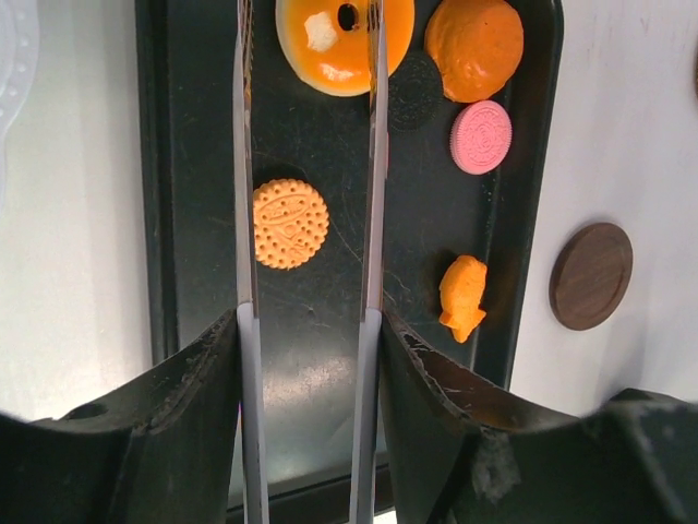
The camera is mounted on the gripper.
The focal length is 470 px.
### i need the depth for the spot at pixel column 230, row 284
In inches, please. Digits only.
9.9

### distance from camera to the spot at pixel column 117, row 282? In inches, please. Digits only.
8.8

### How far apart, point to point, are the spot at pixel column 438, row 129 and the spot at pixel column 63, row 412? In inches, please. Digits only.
10.3

